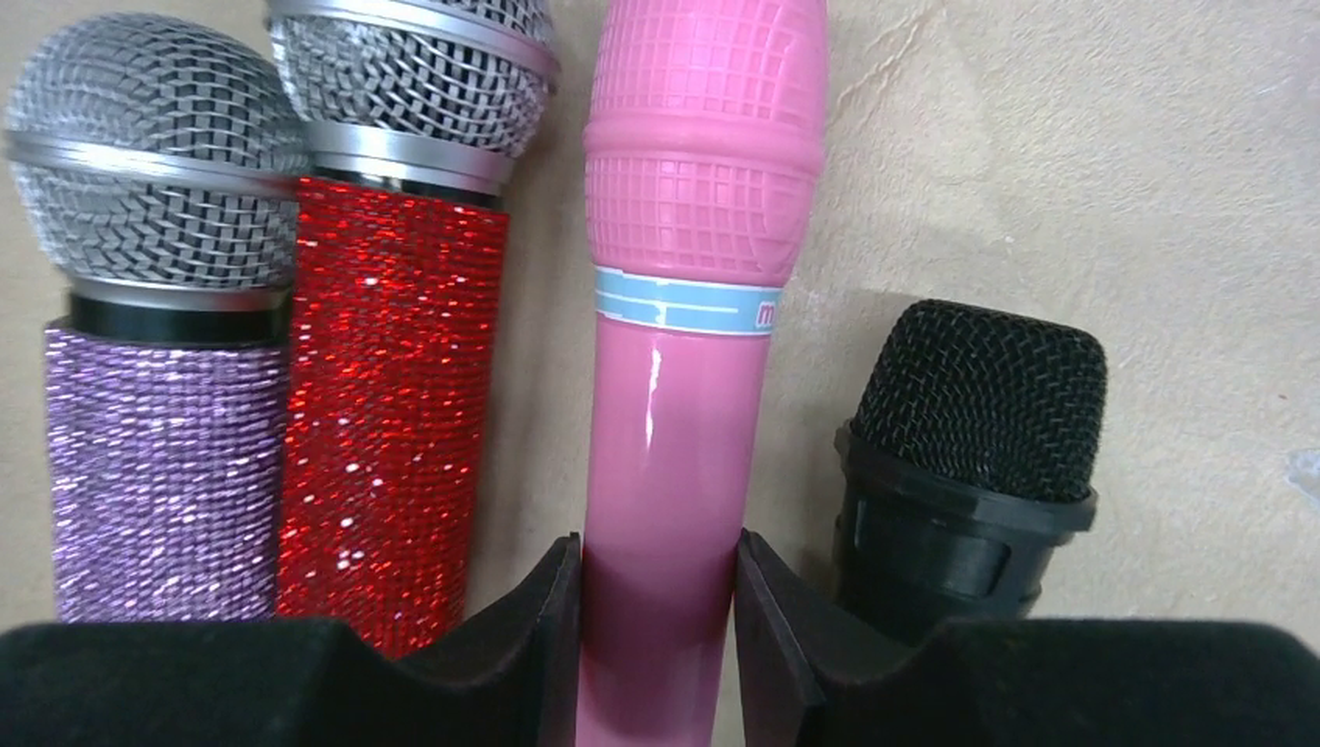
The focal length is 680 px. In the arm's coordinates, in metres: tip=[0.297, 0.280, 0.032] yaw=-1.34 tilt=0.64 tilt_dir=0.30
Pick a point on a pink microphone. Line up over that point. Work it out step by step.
Pink microphone: pixel (707, 97)
Spot straight below the gripper: (661, 548)
Offset right in the picture ≈ 0.009 m
Offset up in the picture ≈ 0.083 m
Picture right, in the arm's axes = (cos(yaw), sin(yaw)) = (cos(-1.34), sin(-1.34)) = (0.229, -0.973)
Picture up, in the arm's axes = (-sin(yaw), cos(yaw)) = (0.973, 0.229)
Move = offset right · picture right + offset up · picture up = 0.009 · (0.229, -0.973) + 0.083 · (0.973, 0.229) = (0.083, 0.010) m
New position = tip + move = (0.297, 0.280) + (0.083, 0.010) = (0.380, 0.290) m
Distance to move = √(0.083² + 0.010²) = 0.084 m
Already lined up (within 0.02 m)? 0.084 ≥ 0.02, so no
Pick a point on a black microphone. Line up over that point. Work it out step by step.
Black microphone: pixel (968, 442)
Spot straight below the gripper: (661, 548)
Offset right in the picture ≈ 0.056 m
Offset up in the picture ≈ 0.028 m
Picture right, in the arm's axes = (cos(yaw), sin(yaw)) = (cos(-1.34), sin(-1.34)) = (0.229, -0.973)
Picture up, in the arm's axes = (-sin(yaw), cos(yaw)) = (0.973, 0.229)
Move = offset right · picture right + offset up · picture up = 0.056 · (0.229, -0.973) + 0.028 · (0.973, 0.229) = (0.040, -0.048) m
New position = tip + move = (0.297, 0.280) + (0.040, -0.048) = (0.337, 0.232) m
Distance to move = √(0.040² + (-0.048)²) = 0.062 m
Already lined up (within 0.02 m)? 0.062 ≥ 0.02, so no
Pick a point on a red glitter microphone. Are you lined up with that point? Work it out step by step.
Red glitter microphone: pixel (424, 109)
Spot straight below the gripper: (661, 548)
Offset right in the picture ≈ -0.039 m
Offset up in the picture ≈ 0.085 m
Picture right, in the arm's axes = (cos(yaw), sin(yaw)) = (cos(-1.34), sin(-1.34)) = (0.229, -0.973)
Picture up, in the arm's axes = (-sin(yaw), cos(yaw)) = (0.973, 0.229)
Move = offset right · picture right + offset up · picture up = -0.039 · (0.229, -0.973) + 0.085 · (0.973, 0.229) = (0.074, 0.057) m
New position = tip + move = (0.297, 0.280) + (0.074, 0.057) = (0.371, 0.337) m
Distance to move = √(0.074² + 0.057²) = 0.093 m
Lined up (within 0.02 m)? 0.093 ≥ 0.02, so no
